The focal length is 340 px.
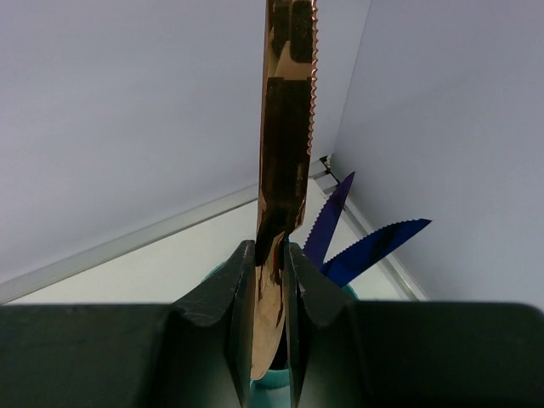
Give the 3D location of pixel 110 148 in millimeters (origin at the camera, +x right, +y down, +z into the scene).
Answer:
(-150, -51, 315)

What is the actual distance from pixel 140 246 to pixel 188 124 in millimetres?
165

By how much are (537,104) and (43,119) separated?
1.213 feet

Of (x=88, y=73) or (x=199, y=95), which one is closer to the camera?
(x=88, y=73)

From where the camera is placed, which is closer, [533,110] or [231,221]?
[533,110]

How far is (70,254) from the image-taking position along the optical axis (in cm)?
39.5

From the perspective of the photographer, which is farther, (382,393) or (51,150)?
(51,150)

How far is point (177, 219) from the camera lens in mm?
433

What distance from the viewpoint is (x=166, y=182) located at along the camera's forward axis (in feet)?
1.268

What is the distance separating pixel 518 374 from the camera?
0.096 ft

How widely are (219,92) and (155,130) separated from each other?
73 mm

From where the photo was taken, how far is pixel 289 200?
123 millimetres

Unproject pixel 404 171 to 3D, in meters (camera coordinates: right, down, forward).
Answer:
(0.153, -0.036, 0.378)

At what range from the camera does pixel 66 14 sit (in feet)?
0.724

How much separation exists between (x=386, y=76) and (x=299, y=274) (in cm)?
31.3

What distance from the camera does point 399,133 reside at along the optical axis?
1.186ft

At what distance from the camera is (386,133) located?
382 millimetres

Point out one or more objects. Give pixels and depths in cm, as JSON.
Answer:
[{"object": "copper knife", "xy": [285, 169], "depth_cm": 11.8}, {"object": "blue knives", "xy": [374, 246], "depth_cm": 20.1}]
